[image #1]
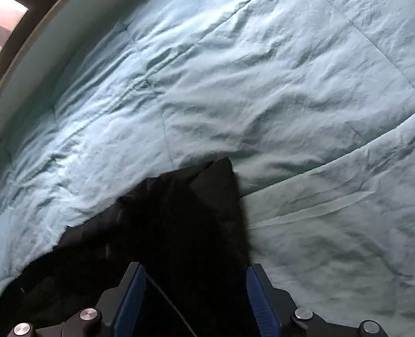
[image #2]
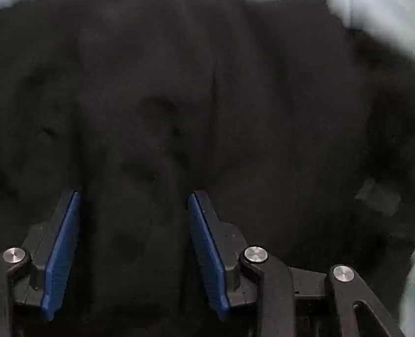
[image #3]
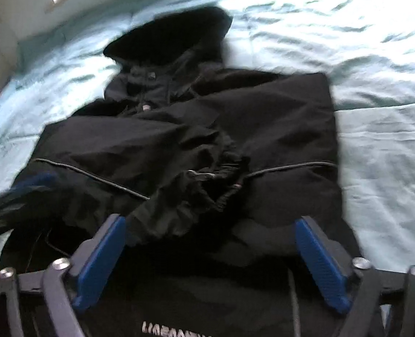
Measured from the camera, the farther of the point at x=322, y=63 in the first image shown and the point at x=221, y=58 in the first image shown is the point at x=221, y=58 in the first image shown.
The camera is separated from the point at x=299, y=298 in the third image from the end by 236 millimetres.
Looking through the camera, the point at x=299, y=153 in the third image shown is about 210 millimetres away.
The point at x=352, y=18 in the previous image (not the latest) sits 253 millimetres from the camera.
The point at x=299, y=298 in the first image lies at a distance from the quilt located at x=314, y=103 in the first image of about 251 millimetres.
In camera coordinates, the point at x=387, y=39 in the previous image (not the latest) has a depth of 248 millimetres.
